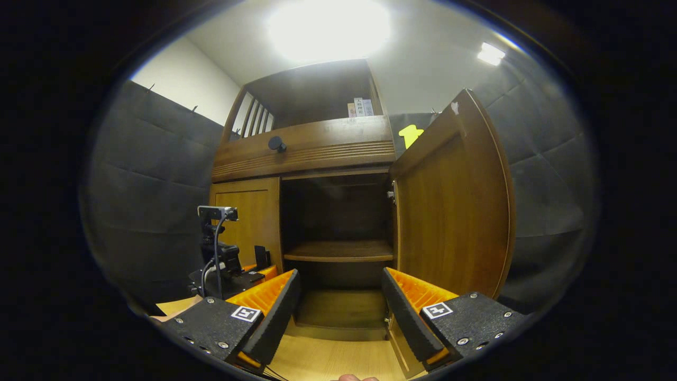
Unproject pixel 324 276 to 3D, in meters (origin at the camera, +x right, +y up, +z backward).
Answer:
(-0.059, -0.364, -0.594)

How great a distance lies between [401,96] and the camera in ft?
3.85

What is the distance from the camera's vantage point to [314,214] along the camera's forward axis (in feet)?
2.06

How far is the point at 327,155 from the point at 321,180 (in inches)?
2.93

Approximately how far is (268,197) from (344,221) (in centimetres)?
31.2

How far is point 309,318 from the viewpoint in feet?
1.17

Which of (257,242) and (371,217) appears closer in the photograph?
(257,242)

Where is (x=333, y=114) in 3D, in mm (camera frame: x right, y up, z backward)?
(-31, 461, -768)

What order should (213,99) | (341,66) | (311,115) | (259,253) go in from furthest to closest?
(213,99) > (311,115) > (341,66) > (259,253)

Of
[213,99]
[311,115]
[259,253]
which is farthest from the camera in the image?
[213,99]

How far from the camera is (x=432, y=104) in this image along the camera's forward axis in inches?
43.10

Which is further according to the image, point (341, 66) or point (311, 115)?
point (311, 115)

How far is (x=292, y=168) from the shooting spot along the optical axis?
0.38m

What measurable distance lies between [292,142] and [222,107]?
167.0 cm

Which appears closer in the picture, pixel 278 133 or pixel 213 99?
pixel 278 133

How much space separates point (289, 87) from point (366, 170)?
24.89 inches

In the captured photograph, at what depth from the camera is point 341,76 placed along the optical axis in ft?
1.79

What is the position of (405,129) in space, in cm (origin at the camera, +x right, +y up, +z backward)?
(48.4, 54.0, -110.0)

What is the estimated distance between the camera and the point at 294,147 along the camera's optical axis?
38.7 centimetres

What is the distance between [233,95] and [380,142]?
208.3 centimetres

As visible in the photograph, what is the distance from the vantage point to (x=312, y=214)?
62.8cm

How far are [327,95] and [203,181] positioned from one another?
3.654 feet

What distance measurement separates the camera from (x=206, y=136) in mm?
1025
